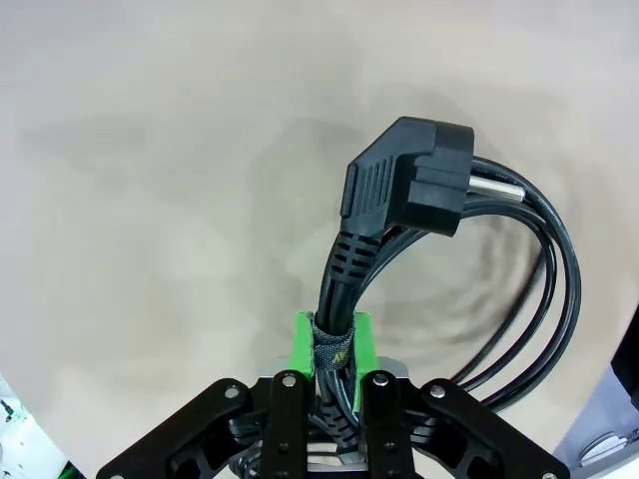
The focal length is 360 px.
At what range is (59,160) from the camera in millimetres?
159

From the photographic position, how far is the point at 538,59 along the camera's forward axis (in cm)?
13.9

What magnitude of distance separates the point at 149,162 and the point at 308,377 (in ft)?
0.423

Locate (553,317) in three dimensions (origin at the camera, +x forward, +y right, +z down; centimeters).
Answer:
(21.2, 16.2, 4.8)

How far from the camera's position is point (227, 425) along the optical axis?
0.295 feet

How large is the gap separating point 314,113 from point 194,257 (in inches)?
3.87

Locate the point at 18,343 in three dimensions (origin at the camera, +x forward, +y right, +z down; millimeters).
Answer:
(227, -263, 83)

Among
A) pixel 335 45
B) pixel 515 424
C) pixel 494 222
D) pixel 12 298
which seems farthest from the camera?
pixel 515 424

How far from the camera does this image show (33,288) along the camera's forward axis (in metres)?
0.199

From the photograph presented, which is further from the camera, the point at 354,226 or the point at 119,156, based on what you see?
the point at 119,156

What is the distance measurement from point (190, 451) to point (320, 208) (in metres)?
0.125

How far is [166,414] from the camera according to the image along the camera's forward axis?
0.256m

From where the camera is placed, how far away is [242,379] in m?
0.232

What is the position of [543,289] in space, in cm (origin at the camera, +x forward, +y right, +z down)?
(20.2, 14.4, 2.7)

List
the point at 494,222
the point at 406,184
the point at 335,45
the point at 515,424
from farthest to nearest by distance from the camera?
the point at 515,424 > the point at 494,222 > the point at 335,45 > the point at 406,184

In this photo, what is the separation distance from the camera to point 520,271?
0.638 ft

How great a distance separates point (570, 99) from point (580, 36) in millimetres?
37

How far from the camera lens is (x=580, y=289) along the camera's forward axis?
0.153 meters

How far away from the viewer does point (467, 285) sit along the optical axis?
19.8 centimetres

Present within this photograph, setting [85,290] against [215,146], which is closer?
[215,146]

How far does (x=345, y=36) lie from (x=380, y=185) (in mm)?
77

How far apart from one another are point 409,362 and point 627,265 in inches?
7.02

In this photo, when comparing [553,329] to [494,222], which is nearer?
[494,222]
